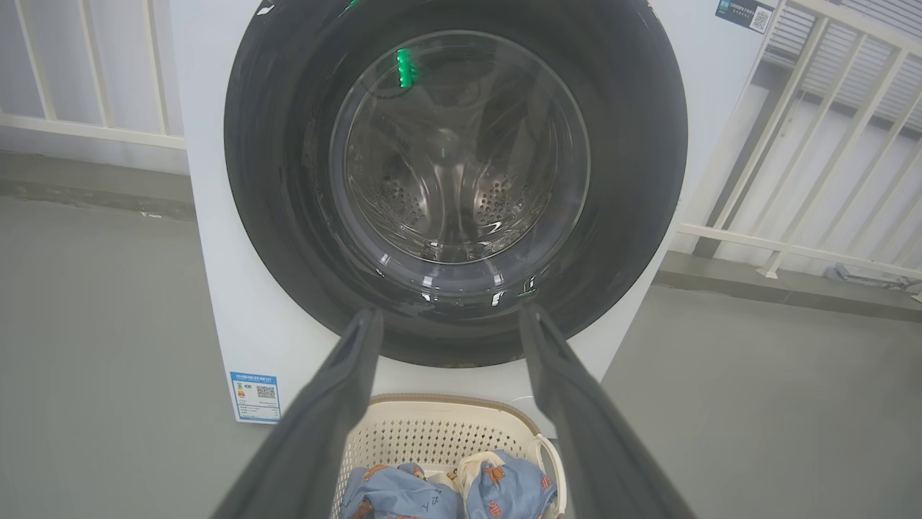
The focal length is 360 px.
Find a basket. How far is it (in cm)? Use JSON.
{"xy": [427, 429], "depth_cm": 57.1}
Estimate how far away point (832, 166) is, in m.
1.341
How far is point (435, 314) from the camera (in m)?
0.474
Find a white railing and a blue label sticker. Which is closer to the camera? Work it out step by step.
White railing: pixel (712, 233), depth ~ 153.0 cm
Blue label sticker: pixel (254, 386), depth ~ 54.4 cm
Comparison: 54.4 < 153.0
Answer: blue label sticker
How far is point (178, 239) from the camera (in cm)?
110.3
